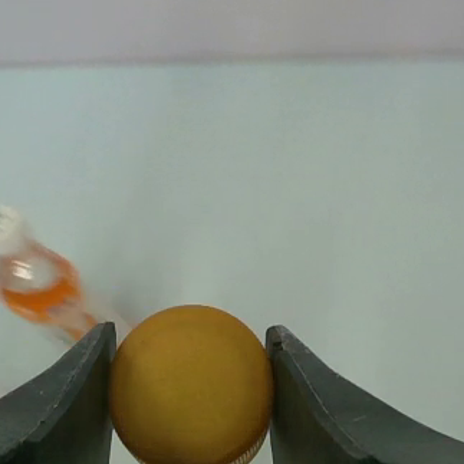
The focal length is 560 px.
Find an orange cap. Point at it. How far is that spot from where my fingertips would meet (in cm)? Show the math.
Where the fingertips would meet: pixel (191, 339), depth ≈ 14.9 cm
Orange cap: pixel (191, 394), depth ≈ 12.2 cm
Forward = object depth - fingertip depth = 12.2 - 14.9 = -2.7 cm
Right of the fingertips ≈ 0.0 cm
Down from the fingertips ≈ 0.9 cm
Distance = √(forward² + right² + down²) = √((-2.7)² + 0.0² + 0.9²) = 2.8 cm
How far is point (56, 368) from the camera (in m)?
0.111
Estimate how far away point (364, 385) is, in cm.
45.5
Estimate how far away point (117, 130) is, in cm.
70.5
